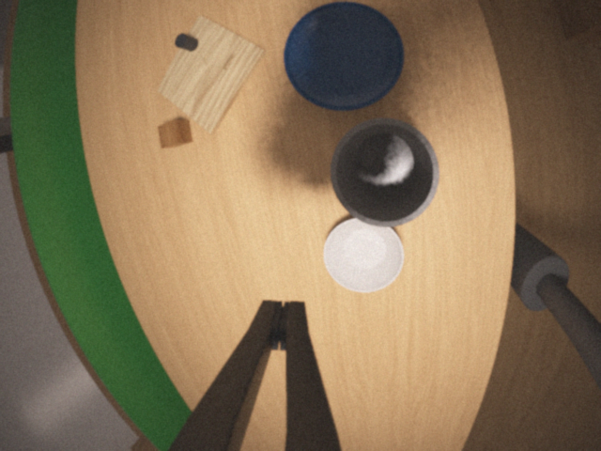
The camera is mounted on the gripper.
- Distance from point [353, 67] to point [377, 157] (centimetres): 11.5
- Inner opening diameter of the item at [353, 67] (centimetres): 14.0
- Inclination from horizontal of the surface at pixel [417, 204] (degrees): 88
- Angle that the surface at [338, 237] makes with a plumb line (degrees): 40
